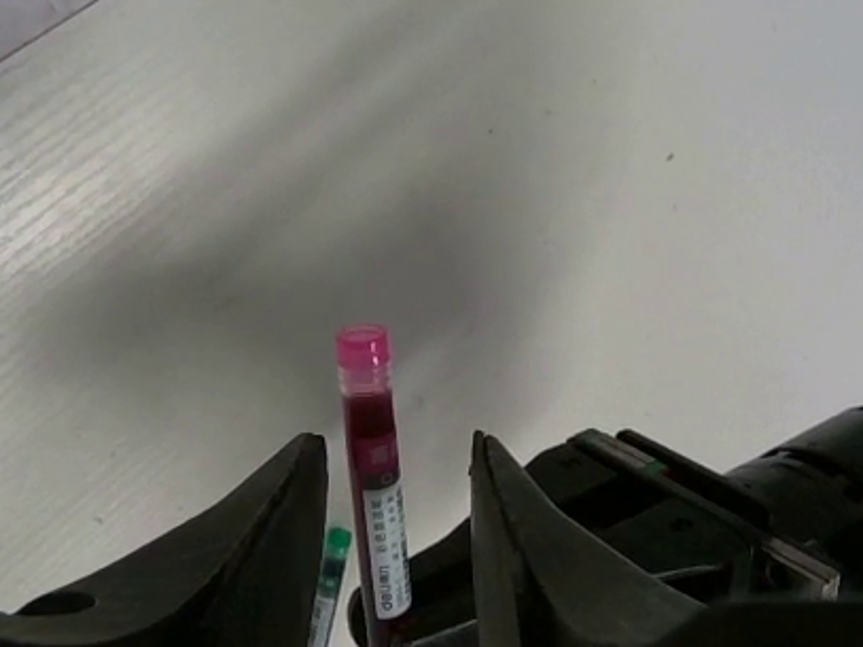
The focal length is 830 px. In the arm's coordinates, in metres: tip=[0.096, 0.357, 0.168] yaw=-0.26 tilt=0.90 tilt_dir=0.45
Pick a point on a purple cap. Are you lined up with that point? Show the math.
Purple cap: pixel (361, 346)
Where the gripper would land if lowered vertically: (386, 447)
Offset right in the image ≈ -0.003 m
Offset up in the image ≈ 0.019 m
Image right, in the arm's axes = (cos(yaw), sin(yaw)) = (cos(-0.26), sin(-0.26)) = (0.966, -0.257)
Image up, in the arm's axes = (-sin(yaw), cos(yaw)) = (0.257, 0.966)
Move = offset right × image right + offset up × image up = -0.003 × (0.966, -0.257) + 0.019 × (0.257, 0.966) = (0.002, 0.019) m
Target = tip + move = (0.096, 0.357) + (0.002, 0.019) = (0.098, 0.376) m
Distance to move = √(0.002² + 0.019²) = 0.019 m
Lined up (within 0.02 m)? 0.019 < 0.02, so yes
